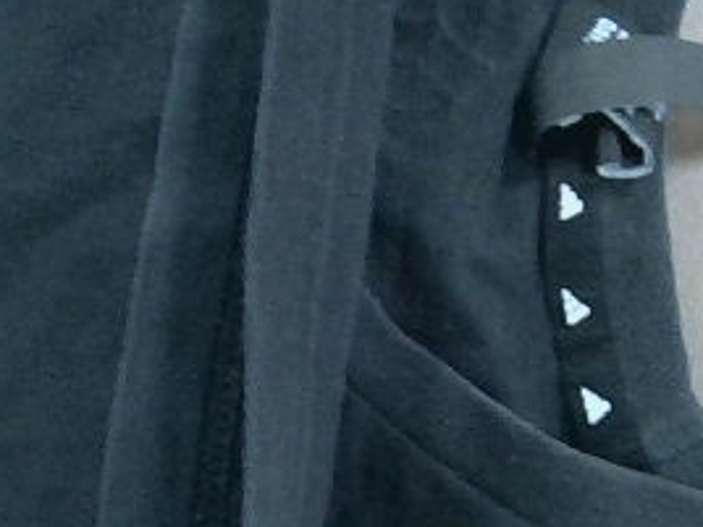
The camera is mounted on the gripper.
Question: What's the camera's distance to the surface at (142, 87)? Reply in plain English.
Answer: Judging by eye, the surface at (142, 87) is 226 mm from the camera.

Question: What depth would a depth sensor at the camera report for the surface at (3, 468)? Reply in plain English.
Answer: Judging by eye, the surface at (3, 468) is 204 mm from the camera.

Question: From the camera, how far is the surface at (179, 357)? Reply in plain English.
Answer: From the lens, the surface at (179, 357) is about 211 mm away.

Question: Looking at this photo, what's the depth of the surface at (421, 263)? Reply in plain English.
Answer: Judging by eye, the surface at (421, 263) is 222 mm from the camera.

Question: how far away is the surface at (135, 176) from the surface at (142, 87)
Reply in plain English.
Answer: As the crow flies, the surface at (142, 87) to the surface at (135, 176) is 17 mm.

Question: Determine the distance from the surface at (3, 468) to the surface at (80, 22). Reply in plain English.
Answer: The actual distance between the surface at (3, 468) and the surface at (80, 22) is close to 83 mm.

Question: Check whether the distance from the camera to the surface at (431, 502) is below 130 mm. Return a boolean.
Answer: False

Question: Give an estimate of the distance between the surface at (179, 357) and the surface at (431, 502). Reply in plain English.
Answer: Taking depth into account, the surface at (179, 357) and the surface at (431, 502) are 51 mm apart.

